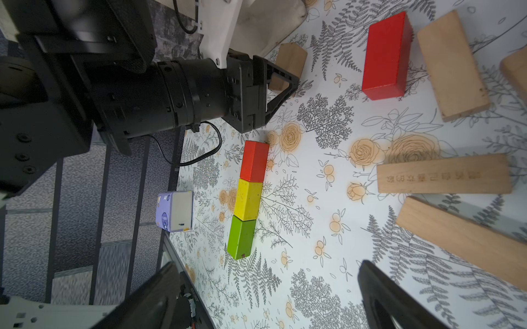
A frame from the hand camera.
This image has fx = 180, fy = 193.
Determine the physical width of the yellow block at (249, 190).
39 mm
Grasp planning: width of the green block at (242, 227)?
39 mm
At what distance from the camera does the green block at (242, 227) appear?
297 mm
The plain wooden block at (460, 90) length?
78 mm
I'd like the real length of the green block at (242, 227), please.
62 mm
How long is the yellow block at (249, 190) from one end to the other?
59 mm
